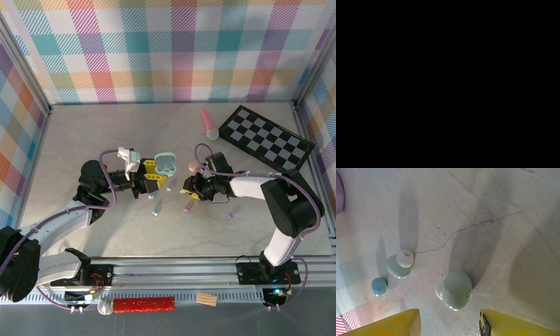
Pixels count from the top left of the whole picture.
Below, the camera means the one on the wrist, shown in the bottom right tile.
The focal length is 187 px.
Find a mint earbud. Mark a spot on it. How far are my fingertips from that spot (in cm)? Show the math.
Where the fingertips would meet: at (449, 318), depth ≈ 9.3 cm
Mint earbud: at (456, 291), depth ≈ 9.3 cm
Forward = object depth − fingertip depth = 9.3 − 9.3 = 0.0 cm
Right of the fingertips ≈ 0.3 cm
Down from the fingertips ≈ -1.4 cm
Total distance = √(forward² + right² + down²) = √(0.0² + 0.3² + (-1.4)²) = 1.4 cm
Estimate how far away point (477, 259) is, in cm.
9.2
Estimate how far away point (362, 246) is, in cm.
21.4
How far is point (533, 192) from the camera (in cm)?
6.3
